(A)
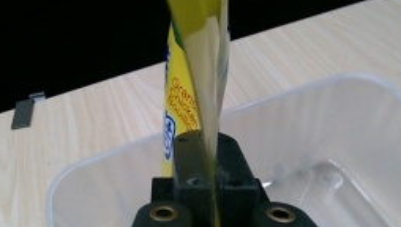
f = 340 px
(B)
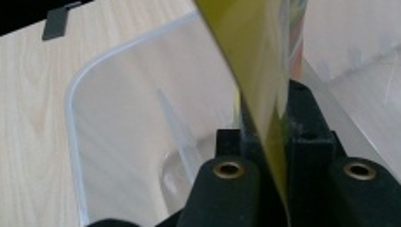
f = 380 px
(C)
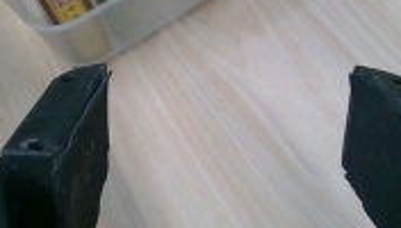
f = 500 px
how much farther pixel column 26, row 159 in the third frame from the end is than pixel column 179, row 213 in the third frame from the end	0.262 m
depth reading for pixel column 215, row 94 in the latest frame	0.276 m
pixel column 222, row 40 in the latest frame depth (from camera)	0.294 m
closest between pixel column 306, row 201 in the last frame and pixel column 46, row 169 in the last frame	pixel column 46, row 169 in the last frame
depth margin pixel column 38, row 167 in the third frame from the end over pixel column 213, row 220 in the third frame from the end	0.248 m
